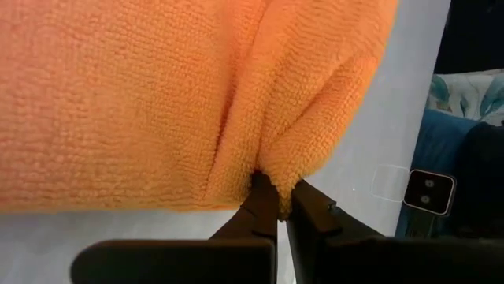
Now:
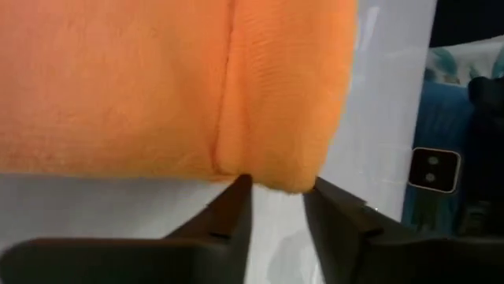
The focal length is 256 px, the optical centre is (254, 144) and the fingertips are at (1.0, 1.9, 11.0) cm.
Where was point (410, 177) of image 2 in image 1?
[405, 197]
